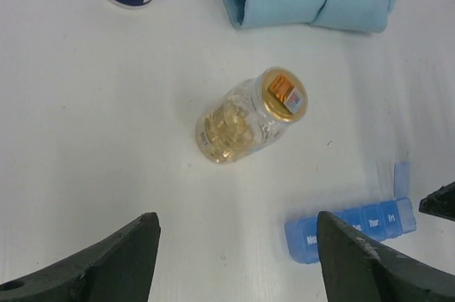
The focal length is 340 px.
With respect to the gripper tips, the lateral displacement of the blue pill organiser at (386, 220) is 15.6 cm right.
Along the gripper's pointing direction, the blue pill organiser at (386, 220) lies ahead of the fingertips by 10.7 cm.
